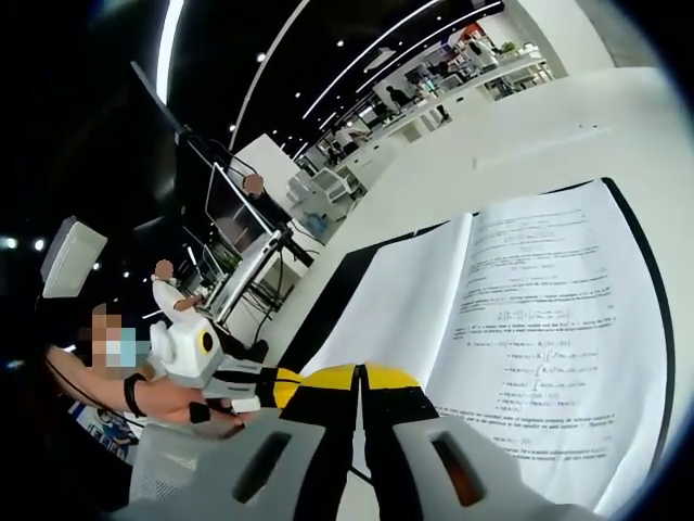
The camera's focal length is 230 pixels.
Q1. Camera distance of point x=282, y=391? (in centimeters) Leave out the unit.
A1. 21.5

Q2. What's the depth to point x=550, y=248? (in centimeters) Leave out the unit.
A2. 14.5

Q3. What is the depth value of point x=524, y=143? (in centimeters) Leave out the unit.
A3. 28.8

Q4. What is the depth value of point x=386, y=265? (in centimeters) Leave out the unit.
A4. 34.0

Q5. How far does point x=287, y=141 lie from the point of view of this shot? (in centimeters) Leave out the unit.
A5. 482.9

Q6. Is the separation between point x=386, y=378 and the camera under 20 centimeters?
A6. yes

Q7. Work out how far point x=266, y=138 is from the camera's viewpoint. (in centimeters) Leave out the unit.
A7. 419.4

